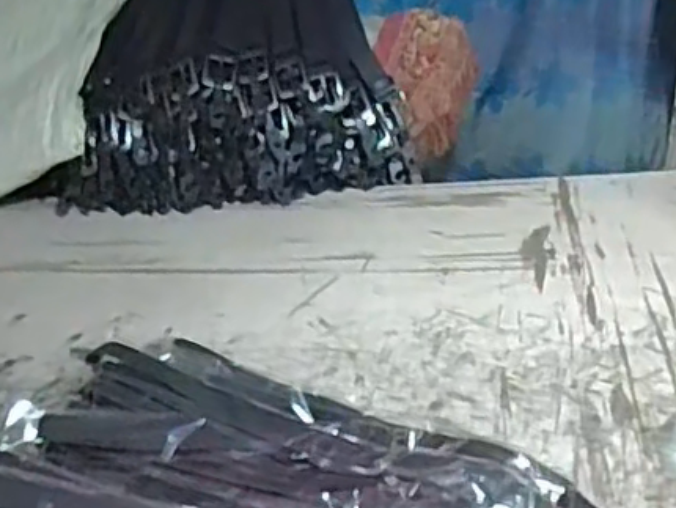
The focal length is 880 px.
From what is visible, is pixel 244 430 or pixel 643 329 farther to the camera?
pixel 643 329

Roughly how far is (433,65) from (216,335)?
0.77 metres

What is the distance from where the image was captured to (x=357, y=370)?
2.782ft

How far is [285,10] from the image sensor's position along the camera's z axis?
4.142 ft

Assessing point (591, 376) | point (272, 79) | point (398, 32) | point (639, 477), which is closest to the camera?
point (639, 477)

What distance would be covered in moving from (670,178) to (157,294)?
0.66 meters

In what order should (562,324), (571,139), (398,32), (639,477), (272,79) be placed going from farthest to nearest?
1. (571,139)
2. (398,32)
3. (272,79)
4. (562,324)
5. (639,477)

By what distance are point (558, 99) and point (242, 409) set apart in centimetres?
191.4

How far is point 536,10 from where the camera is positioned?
233.2 centimetres

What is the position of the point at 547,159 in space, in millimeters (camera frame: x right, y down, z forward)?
(594, -266, 2524)

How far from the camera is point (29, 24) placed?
1414 mm

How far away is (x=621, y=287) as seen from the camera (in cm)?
93.7

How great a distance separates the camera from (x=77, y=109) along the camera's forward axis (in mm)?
1183

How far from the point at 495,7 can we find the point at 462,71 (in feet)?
2.85

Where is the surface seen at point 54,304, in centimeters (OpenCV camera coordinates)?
(-33.0, 5.8, 100.5)

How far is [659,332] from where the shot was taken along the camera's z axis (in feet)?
2.82

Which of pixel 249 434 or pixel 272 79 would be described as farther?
pixel 272 79

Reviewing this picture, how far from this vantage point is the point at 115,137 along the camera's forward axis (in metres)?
1.21

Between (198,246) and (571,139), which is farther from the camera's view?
(571,139)

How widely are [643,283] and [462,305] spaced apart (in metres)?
0.19

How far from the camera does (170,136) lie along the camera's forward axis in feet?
3.94

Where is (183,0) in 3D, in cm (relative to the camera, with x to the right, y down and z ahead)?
(-23.9, -39.0, 136.0)

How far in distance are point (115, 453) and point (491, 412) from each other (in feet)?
1.08
